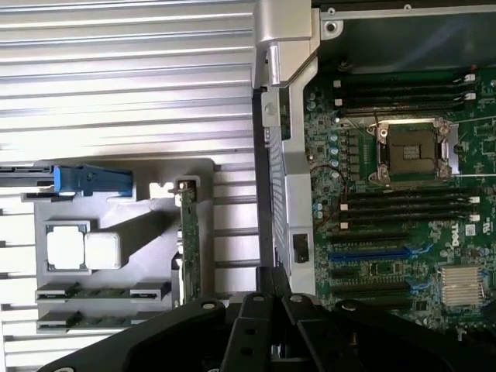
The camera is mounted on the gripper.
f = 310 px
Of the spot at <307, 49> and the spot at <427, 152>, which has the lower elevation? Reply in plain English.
It's the spot at <427, 152>.
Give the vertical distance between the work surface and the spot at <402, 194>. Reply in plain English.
Its height is 16 mm.
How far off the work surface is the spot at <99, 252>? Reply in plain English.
It's 142 mm up.
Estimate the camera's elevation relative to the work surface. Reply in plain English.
The camera is at 368 mm.
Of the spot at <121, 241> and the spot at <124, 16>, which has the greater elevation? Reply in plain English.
The spot at <121, 241> is higher.
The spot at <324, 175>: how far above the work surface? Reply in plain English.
It's 15 mm up.
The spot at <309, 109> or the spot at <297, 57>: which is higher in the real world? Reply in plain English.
It's the spot at <297, 57>.
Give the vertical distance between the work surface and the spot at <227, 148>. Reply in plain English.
It's 0 mm up.
